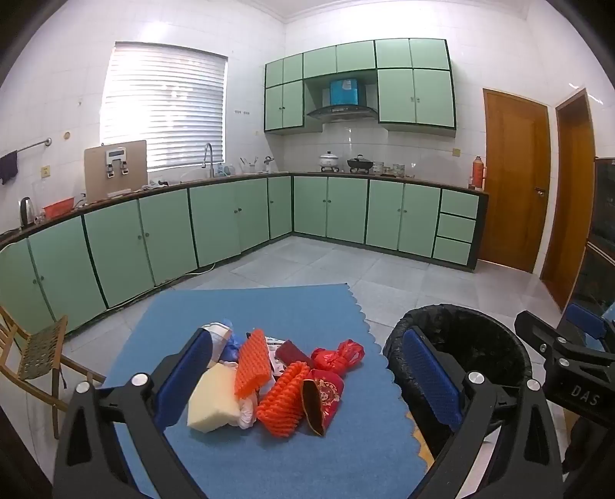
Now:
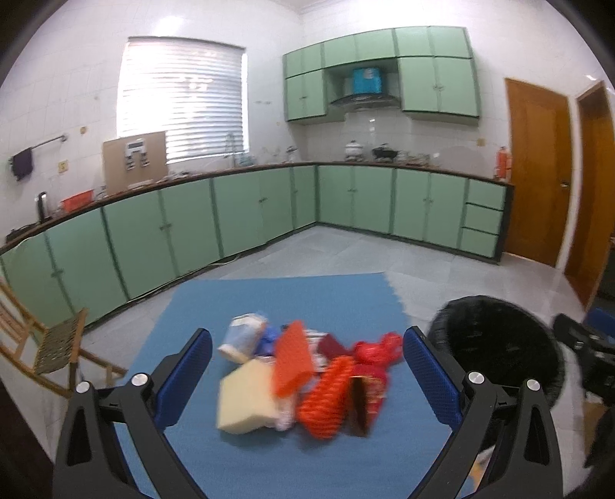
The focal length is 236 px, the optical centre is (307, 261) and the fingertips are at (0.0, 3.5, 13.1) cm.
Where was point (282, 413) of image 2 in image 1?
[243, 412]
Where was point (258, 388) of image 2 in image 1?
[222, 390]
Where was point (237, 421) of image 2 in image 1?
[202, 419]
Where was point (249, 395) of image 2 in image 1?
[214, 396]
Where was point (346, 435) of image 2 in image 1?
[303, 434]
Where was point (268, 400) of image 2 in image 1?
[231, 400]
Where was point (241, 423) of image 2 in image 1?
[206, 421]
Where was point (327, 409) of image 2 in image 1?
[281, 409]
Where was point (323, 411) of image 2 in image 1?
[278, 411]
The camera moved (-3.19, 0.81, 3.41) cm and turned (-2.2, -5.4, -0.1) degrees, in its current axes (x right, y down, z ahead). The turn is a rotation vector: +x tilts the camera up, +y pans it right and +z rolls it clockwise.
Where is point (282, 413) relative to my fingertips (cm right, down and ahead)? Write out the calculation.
Match in image 1: (243, 412)
Lens distortion: too large to triangulate
Depth ≈ 25.0 cm
Right of the camera ≈ -3.2 cm
Down from the camera ≈ 19.2 cm
From the fingertips = (right, down, depth) - fingertips = (-3.2, 19.2, 25.0) - (0.0, 3.5, 13.1) = (-3.2, 15.7, 11.9) cm
Between the fingers? no
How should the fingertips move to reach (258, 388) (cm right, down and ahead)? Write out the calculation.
Match in image 1: (222, 390)
Lens distortion: too large to triangulate
Depth ≈ 26.0 cm
Right of the camera ≈ -6.2 cm
Down from the camera ≈ 15.9 cm
From the fingertips = (right, down, depth) - fingertips = (-6.2, 15.9, 26.0) - (0.0, 3.5, 13.1) = (-6.2, 12.4, 12.9) cm
Between the fingers? no
